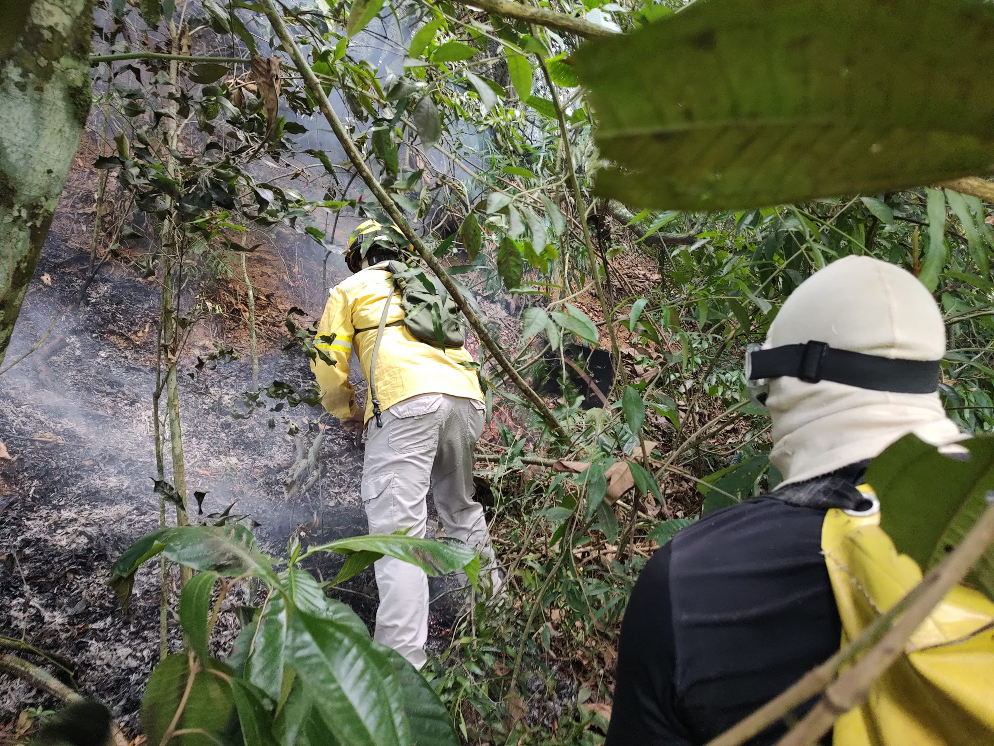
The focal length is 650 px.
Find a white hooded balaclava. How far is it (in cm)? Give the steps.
Location: (869, 330)
Endpoints: (817, 475), (887, 263)
Span in pixels = √((887 - 817)² + (475 - 263)²) = 223 px
True span ≈ 33.7 cm
Depth = focal length · true span / span in pixels = 650 · 33.7 / 223 = 98.2 cm
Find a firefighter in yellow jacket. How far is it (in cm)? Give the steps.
Location: (403, 427)
Endpoints: (371, 220), (423, 661)
Span in pixels = √((423 - 371)² + (661 - 220)²) = 444 px
True span ≈ 147.1 cm
Depth = focal length · true span / span in pixels = 650 · 147.1 / 444 = 215.3 cm
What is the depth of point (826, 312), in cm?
99.8
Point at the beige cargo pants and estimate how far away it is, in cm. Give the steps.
Location: (402, 501)
Endpoints: (402, 654), (433, 394)
Span in pixels = √((433 - 402)² + (654 - 394)²) = 262 px
True span ≈ 86.1 cm
Depth = focal length · true span / span in pixels = 650 · 86.1 / 262 = 213.6 cm
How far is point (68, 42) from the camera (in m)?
0.630
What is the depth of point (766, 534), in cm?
91.1
